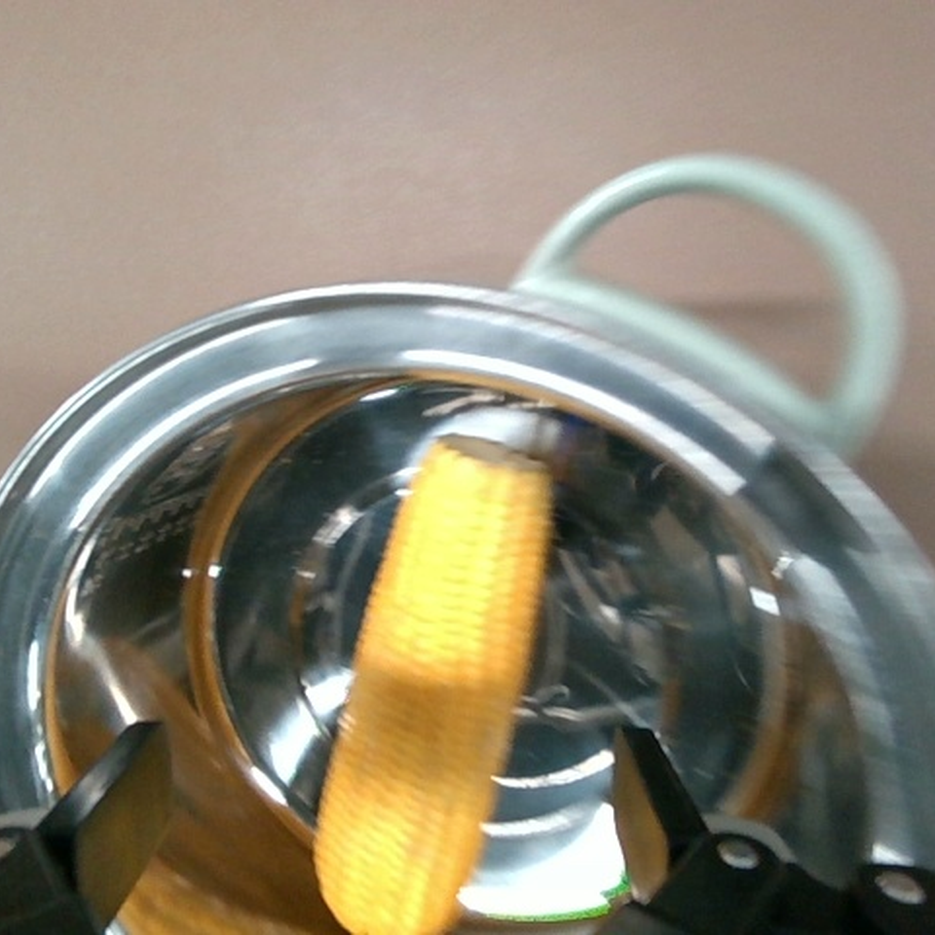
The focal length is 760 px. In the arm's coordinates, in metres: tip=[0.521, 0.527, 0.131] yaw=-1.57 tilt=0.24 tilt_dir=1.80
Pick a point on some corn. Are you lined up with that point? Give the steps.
Corn: at (445, 643)
Where the gripper would land: (419, 708)
Offset right in the image ≈ 0.006 m
Offset up in the image ≈ 0.015 m
Image right, in the arm's axes = (cos(yaw), sin(yaw)) = (cos(-1.57), sin(-1.57)) = (0.001, -1.000)
Image up, in the arm's axes = (-sin(yaw), cos(yaw)) = (1.000, 0.001)
Move = offset right × image right + offset up × image up = 0.006 × (0.001, -1.000) + 0.015 × (1.000, 0.001) = (0.015, -0.006) m
Target = tip + move = (0.521, 0.527) + (0.015, -0.006) = (0.536, 0.521) m
Distance to move = √(0.015² + (-0.006)²) = 0.016 m
Lined up (within 0.02 m)? 0.016 < 0.02, so yes
